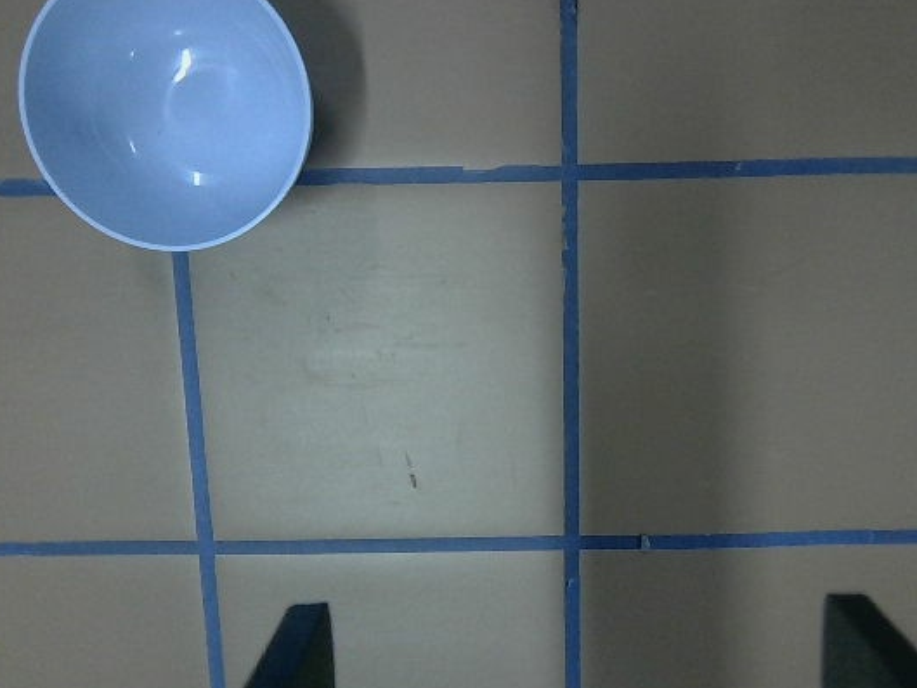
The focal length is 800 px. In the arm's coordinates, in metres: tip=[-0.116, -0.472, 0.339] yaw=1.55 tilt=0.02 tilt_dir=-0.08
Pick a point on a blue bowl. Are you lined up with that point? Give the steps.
Blue bowl: pixel (167, 96)
Spot straight below the gripper: (533, 345)
Gap right in the image ~ -0.209 m
Gap up in the image ~ 0.155 m
Image right, in the arm's axes = (cos(yaw), sin(yaw)) = (cos(1.55), sin(1.55)) = (0.021, 1.000)
Image up, in the arm's axes = (-sin(yaw), cos(yaw)) = (-1.000, 0.021)
Move = gap right * image right + gap up * image up = -0.209 * (0.021, 1.000) + 0.155 * (-1.000, 0.021) = (-0.159, -0.206) m
Target = tip + move = (-0.116, -0.472) + (-0.159, -0.206) = (-0.275, -0.678) m
Distance to move = sqrt((-0.159)**2 + (-0.206)**2) = 0.260 m
Lined up (within 0.02 m)? 0.260 >= 0.02, so no
